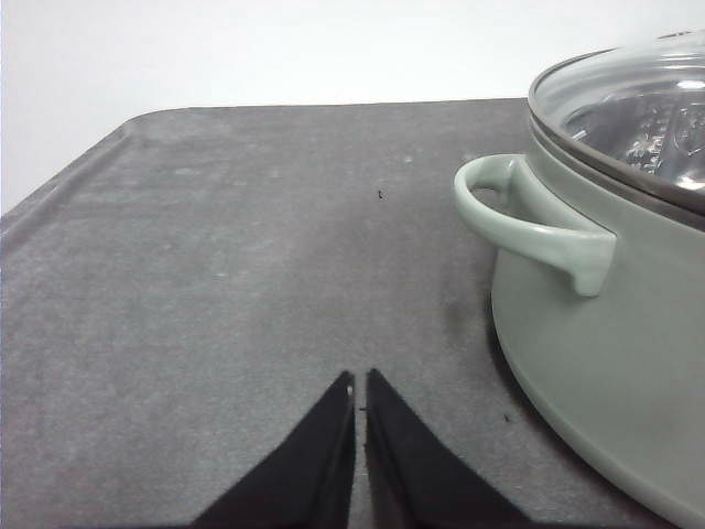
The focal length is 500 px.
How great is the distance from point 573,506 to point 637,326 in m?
0.097

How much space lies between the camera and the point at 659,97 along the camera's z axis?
11.10 inches

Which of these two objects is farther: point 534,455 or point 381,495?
point 534,455

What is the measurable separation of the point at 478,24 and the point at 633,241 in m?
0.591

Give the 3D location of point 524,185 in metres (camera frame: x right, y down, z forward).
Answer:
(0.065, -0.032, 0.207)

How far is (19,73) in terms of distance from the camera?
0.700 m

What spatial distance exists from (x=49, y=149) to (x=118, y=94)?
0.137 meters

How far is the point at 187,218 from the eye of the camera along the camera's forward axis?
0.451 meters

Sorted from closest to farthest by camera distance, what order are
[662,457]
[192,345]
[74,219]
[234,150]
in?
[662,457]
[192,345]
[74,219]
[234,150]

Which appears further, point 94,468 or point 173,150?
point 173,150

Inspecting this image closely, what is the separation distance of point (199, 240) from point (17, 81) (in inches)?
20.31

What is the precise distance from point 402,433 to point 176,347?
25.2 centimetres

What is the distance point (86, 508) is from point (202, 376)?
3.33 inches

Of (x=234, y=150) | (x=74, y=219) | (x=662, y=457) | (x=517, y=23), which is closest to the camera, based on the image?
(x=662, y=457)

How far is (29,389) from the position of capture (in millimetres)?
286

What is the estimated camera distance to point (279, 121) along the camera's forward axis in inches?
26.47

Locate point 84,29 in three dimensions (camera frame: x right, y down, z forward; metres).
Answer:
(-0.378, -0.314, 0.672)

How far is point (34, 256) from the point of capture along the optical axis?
406 millimetres

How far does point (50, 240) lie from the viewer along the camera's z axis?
1.399 ft

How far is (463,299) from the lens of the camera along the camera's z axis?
339mm

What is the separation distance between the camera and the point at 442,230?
16.36 inches

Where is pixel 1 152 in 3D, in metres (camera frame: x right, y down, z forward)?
(-0.524, -0.160, 0.720)

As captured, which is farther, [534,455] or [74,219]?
[74,219]
